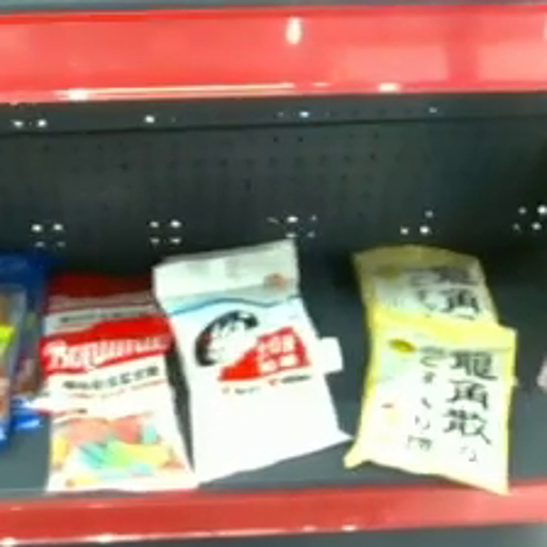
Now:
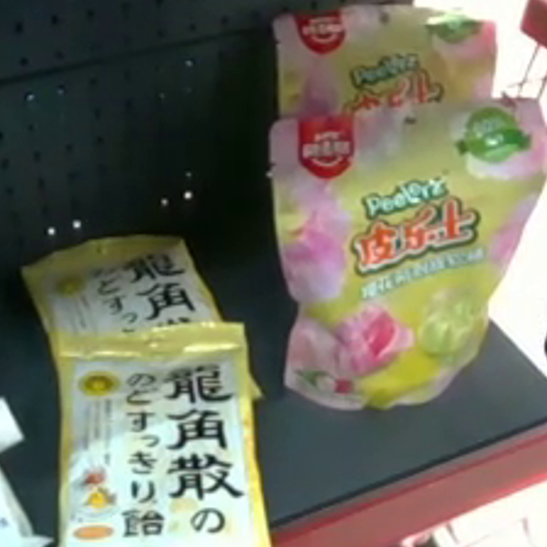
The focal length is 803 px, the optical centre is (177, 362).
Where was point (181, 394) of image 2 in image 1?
[460, 367]
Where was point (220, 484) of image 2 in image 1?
[479, 433]
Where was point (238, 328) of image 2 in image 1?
[511, 333]
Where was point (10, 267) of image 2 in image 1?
[345, 250]
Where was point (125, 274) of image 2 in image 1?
[431, 275]
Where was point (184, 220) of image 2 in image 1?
[482, 246]
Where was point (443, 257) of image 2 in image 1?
out of view
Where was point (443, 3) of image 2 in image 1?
out of view
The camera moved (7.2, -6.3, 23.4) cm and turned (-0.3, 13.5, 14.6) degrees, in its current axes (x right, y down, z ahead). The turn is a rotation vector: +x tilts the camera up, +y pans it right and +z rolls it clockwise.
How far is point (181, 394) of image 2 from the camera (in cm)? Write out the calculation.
Same point in image 1: (460, 367)
Lens distortion: small
With the camera's turn undone = (460, 367) rotated by (0.3, -13.5, -14.6) degrees = (254, 318)
Shift in y = 318 − 394 = -76 px
Pixels from centre = 318 − 362 = -44 px
Depth = (focal length × move down − pixels from centre × move ahead) ÷ shift = (803 × (-6.3) − (-44) × 23.4) ÷ (-76) = (-5058.9 − (-1029.6)) ÷ (-76) = -4029.3 ÷ (-76) = 53.0 cm
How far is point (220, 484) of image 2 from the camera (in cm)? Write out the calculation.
Same point in image 1: (479, 433)
Lens distortion: small
With the camera's turn undone = (479, 433) rotated by (0.3, -13.5, -14.6) degrees = (286, 374)
Shift in y = 374 − 484 = -110 px
Pixels from centre = 374 − 362 = 12 px
Depth = (focal length × move down − pixels from centre × move ahead) ÷ shift = (803 × (-6.3) − 12 × 23.4) ÷ (-110) = (-5058.9 − 280.8) ÷ (-110) = -5339.7 ÷ (-110) = 48.5 cm
